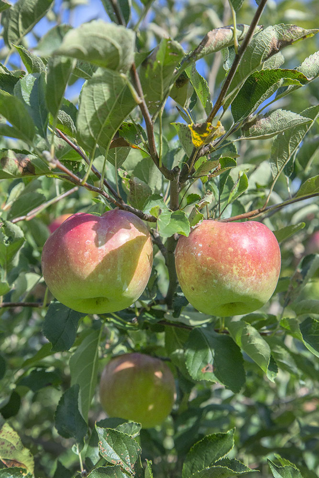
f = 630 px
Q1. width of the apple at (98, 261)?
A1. 7.9 cm

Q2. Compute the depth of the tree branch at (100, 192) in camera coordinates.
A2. 45.8 cm

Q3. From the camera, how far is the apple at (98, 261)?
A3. 43.6 cm

